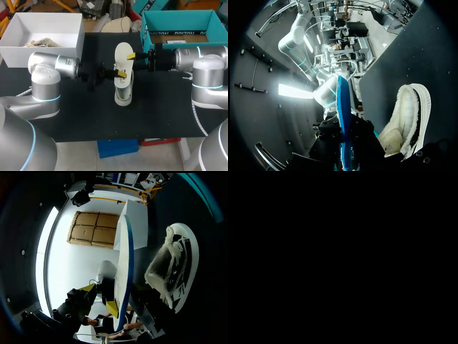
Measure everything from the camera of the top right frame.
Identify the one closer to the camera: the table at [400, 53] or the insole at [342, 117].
insole
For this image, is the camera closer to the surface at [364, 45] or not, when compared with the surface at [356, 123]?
Nope
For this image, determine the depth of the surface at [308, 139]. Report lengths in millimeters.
3345
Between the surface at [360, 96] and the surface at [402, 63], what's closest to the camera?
surface at [402, 63]
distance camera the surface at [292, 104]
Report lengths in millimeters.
2550
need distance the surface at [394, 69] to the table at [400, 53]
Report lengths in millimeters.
58
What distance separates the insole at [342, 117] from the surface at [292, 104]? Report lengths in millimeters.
3466
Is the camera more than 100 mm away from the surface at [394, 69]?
Yep
